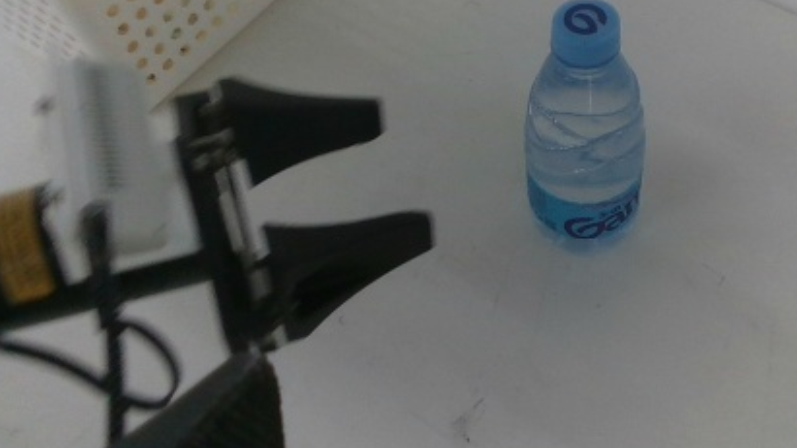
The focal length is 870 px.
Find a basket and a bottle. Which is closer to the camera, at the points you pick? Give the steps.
Basket: pixel (136, 0), depth ≈ 54.3 cm
Bottle: pixel (584, 109), depth ≈ 42.0 cm
Compare the depths: 42.0 < 54.3
Closer to the camera: bottle
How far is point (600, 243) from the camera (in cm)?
50.9
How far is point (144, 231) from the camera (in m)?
0.296
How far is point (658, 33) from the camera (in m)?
0.616
